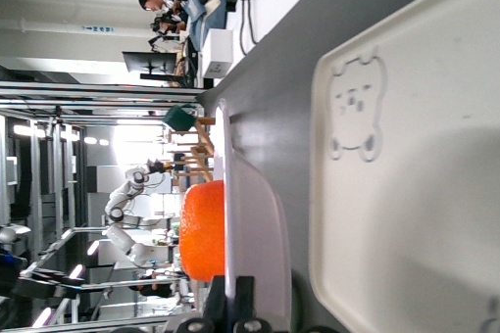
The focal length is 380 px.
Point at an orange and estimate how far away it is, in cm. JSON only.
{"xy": [201, 244], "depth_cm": 20.7}
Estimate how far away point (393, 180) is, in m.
0.30
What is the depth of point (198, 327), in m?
0.12
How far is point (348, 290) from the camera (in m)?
0.38
